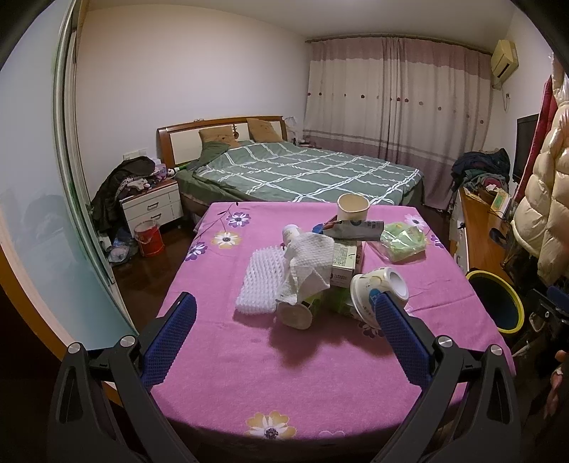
Is pixel (x=423, y=151) farther from the camera than pixel (x=365, y=260), or is it the other way around?
Pixel (x=423, y=151)

Depth to pixel (x=407, y=215), please. Measure in cm. Round it. Say it as you would aloud.
Sixty centimetres

What's the spatial distance between pixel (x=405, y=356) and pixel (x=127, y=192) in cm? Round it. Say it as you would aloud.
Two hundred eight centimetres

